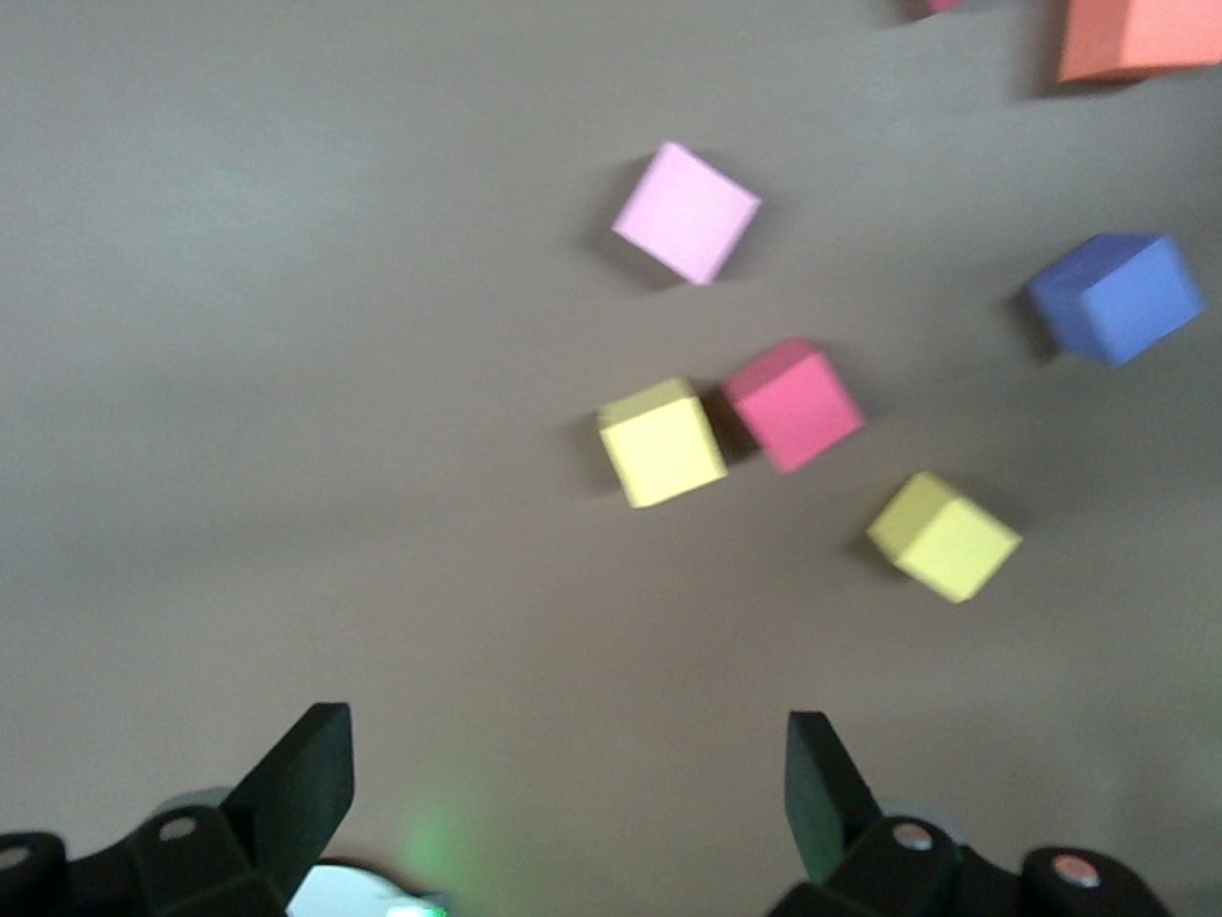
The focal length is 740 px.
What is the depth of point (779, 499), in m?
0.57
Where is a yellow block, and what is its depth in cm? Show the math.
Position in the image: (655, 430)
Edges: (639, 391), (680, 494)
Size in pixels = sqrt((680 - 639)^2 + (494 - 391)^2) = 111 px
True size ≈ 7.9 cm
Depth = focal length * true size / size in pixels = 740 * 7.9 / 111 = 52.7 cm
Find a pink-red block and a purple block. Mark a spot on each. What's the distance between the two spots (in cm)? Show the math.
Pink-red block: at (791, 400), depth ≈ 48.1 cm
Purple block: at (684, 214), depth ≈ 44.0 cm
Difference across the image ≈ 12.9 cm
Depth difference = 48.1 - 44.0 = 4.1 cm
Straight-line distance = sqrt(difference across the image^2 + depth difference^2) = sqrt(12.9^2 + 4.1^2) = 13.5 cm
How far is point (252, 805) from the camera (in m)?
0.12
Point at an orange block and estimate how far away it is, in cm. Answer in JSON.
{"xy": [1117, 39], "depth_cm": 42.5}
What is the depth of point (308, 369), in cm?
52.2
